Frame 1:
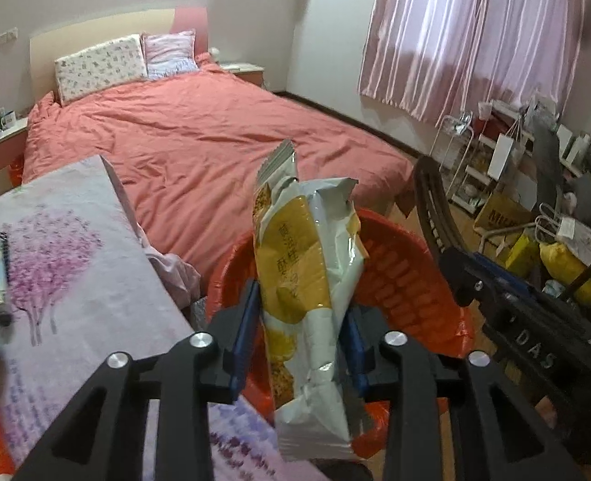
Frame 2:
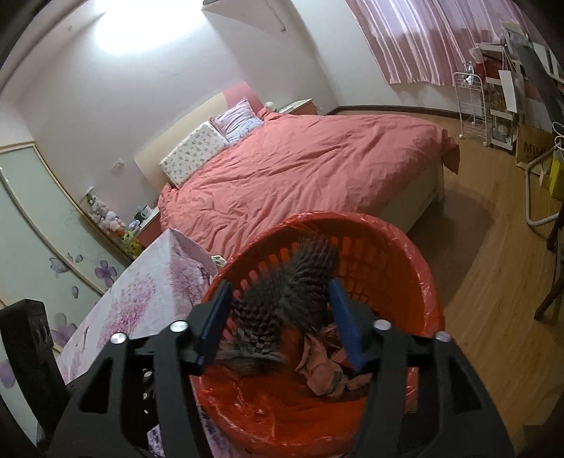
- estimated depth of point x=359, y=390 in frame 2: 27.6 cm
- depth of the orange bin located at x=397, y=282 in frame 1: 36.7 cm
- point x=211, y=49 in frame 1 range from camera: 194.9 cm
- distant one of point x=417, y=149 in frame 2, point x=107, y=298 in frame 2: point x=417, y=149 in frame 2
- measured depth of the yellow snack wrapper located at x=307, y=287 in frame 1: 9.6 cm
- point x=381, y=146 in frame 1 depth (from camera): 112.9 cm
